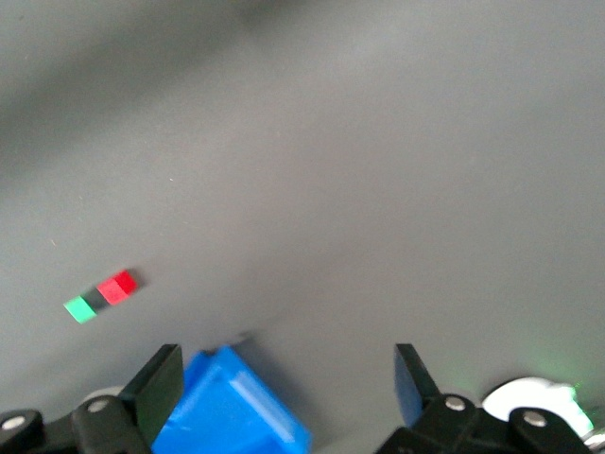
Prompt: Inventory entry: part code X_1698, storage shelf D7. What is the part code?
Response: The part code is X_1698.

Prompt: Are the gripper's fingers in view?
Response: Yes, they are.

Prompt: How far is the green cube at x=79, y=310 from the black cube at x=95, y=300?
Response: Roughly 0.035 m in a straight line.

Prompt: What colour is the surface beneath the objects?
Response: Grey

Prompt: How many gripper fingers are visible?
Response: Two

